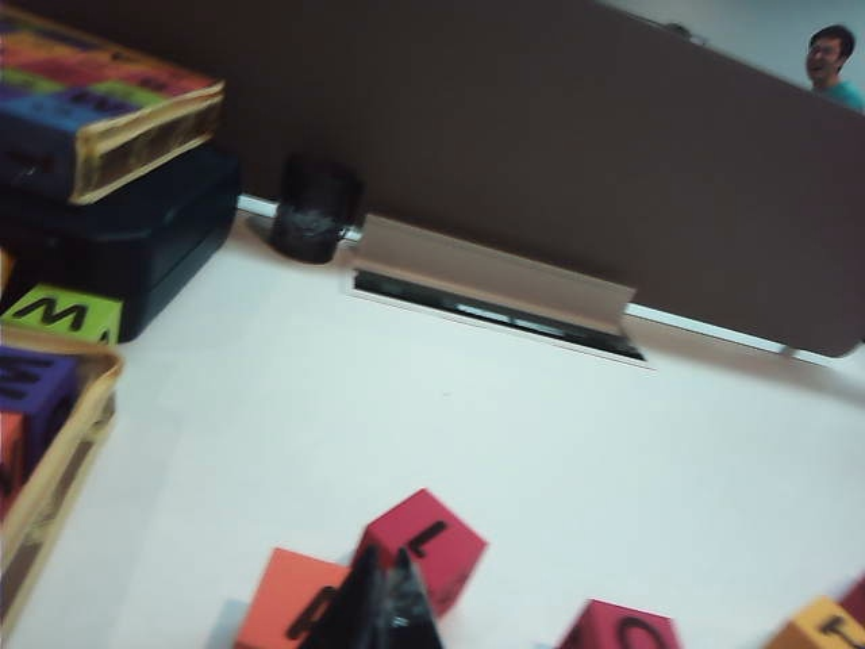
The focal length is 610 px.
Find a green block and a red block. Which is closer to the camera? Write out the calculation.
Green block: at (73, 314), depth ≈ 39.8 cm
Red block: at (604, 625), depth ≈ 32.1 cm
Depths: 32.1 < 39.8
Closer to the camera: red block
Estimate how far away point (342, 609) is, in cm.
8.2
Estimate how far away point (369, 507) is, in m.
0.411
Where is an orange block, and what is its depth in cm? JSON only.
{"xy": [299, 584], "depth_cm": 28.3}
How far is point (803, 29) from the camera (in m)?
2.613
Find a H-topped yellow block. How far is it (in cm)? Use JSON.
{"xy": [821, 625], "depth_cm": 38.2}
